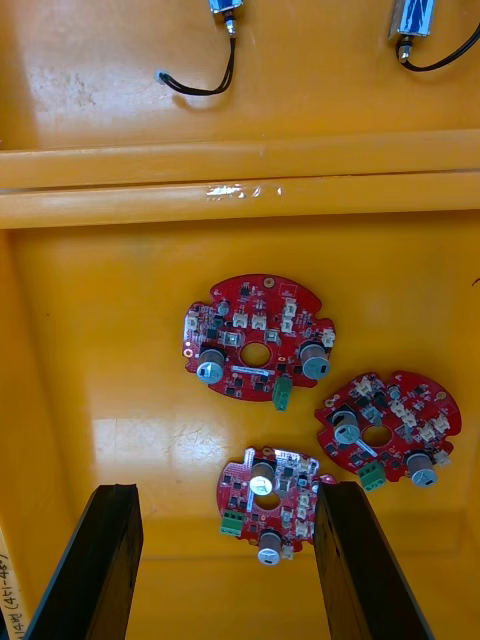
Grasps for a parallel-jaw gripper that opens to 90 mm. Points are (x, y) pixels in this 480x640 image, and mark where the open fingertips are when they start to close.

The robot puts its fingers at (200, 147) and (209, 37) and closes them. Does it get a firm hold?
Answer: Yes

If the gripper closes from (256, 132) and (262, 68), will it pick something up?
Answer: No

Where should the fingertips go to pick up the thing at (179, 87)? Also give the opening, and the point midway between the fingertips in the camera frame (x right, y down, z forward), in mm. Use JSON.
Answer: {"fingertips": [[192, 122], [195, 57]], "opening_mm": 31, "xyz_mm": [-19, -115, 204]}

